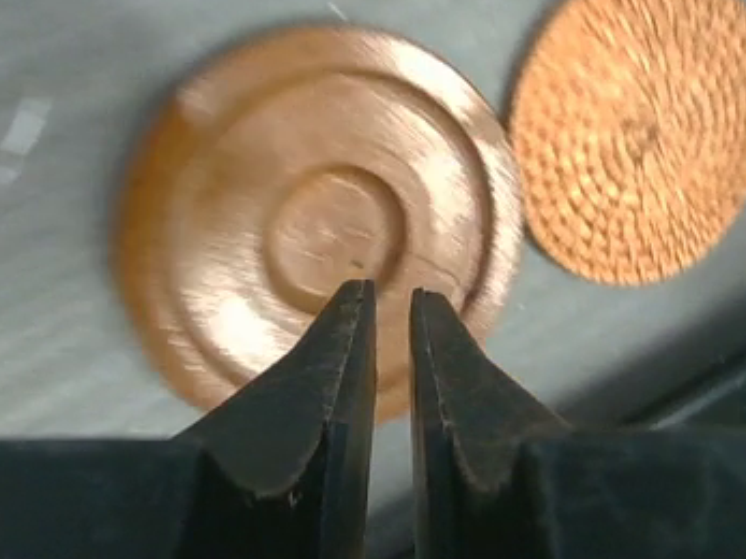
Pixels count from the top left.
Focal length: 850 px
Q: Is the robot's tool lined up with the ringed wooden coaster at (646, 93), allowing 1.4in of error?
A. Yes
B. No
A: B. No
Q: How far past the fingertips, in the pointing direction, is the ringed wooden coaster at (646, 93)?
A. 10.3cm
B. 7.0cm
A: A. 10.3cm
